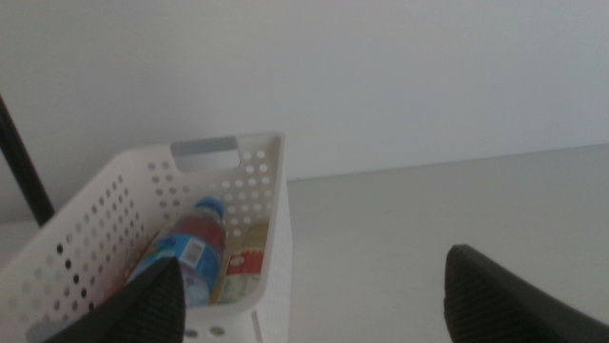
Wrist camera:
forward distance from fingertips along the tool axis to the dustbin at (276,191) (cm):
23.9
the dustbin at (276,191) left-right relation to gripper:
left
